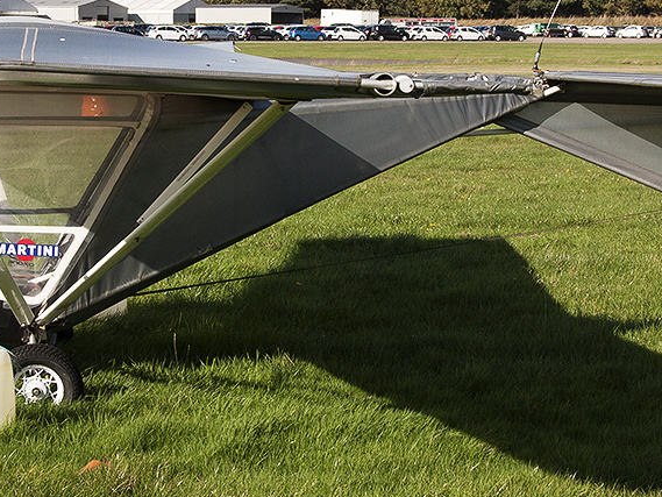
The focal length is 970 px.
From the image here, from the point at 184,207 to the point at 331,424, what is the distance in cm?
167

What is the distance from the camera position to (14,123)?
5.66m

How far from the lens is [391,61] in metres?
49.3

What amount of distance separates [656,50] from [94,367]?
6113cm

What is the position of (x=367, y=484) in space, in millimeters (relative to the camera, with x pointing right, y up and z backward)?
(170, -1169, -5005)

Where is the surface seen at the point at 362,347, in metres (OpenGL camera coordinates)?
(0.21, -0.70, -7.08)

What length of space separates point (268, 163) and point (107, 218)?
1.30 meters

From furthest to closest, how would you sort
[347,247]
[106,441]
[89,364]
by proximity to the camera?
1. [347,247]
2. [89,364]
3. [106,441]

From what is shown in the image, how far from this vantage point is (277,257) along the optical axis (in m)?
9.61

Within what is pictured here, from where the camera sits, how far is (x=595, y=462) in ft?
17.7

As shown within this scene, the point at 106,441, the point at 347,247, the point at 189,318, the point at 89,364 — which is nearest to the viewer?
the point at 106,441

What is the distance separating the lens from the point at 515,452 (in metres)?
5.49

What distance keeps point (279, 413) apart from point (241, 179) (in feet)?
5.32

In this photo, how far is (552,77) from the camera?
6692 mm

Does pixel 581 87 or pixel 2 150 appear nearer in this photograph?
pixel 2 150

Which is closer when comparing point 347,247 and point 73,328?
point 73,328

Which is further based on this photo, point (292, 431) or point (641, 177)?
point (641, 177)

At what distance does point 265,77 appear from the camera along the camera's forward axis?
456cm

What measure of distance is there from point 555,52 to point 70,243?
2268 inches

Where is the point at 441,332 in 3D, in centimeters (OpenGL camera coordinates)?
(82, -62, -752)

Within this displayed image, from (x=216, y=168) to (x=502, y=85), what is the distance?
68.6 inches

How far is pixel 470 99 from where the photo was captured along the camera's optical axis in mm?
7103

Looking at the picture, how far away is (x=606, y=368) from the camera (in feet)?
22.4
